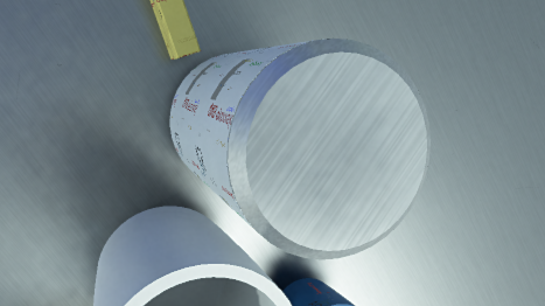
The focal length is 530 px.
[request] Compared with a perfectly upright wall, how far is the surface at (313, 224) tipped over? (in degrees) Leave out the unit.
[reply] 90
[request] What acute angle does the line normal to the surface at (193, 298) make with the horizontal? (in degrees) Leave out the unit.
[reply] 90
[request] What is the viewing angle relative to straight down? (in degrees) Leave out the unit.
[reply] 20
